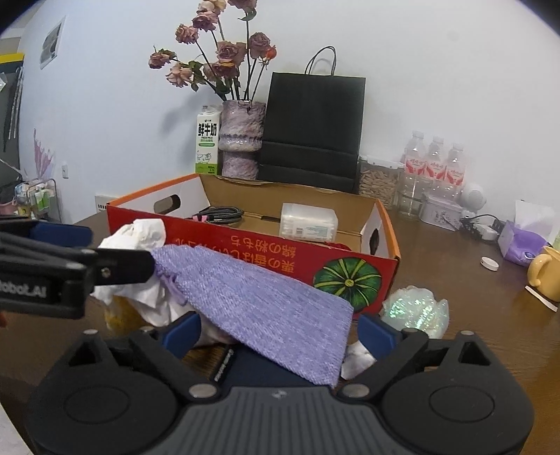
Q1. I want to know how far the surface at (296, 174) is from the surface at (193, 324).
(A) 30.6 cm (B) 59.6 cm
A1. B

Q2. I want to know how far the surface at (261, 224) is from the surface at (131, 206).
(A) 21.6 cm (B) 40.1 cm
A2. A

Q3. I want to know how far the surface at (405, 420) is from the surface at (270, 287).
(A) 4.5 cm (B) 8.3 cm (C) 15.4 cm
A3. C

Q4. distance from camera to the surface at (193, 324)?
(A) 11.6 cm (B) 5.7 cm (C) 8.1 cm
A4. A

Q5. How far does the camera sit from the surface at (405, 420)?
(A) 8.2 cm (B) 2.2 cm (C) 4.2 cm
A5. C

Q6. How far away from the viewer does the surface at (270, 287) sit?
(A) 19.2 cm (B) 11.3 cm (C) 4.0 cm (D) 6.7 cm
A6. A

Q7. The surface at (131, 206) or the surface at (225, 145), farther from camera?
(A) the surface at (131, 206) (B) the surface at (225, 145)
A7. B

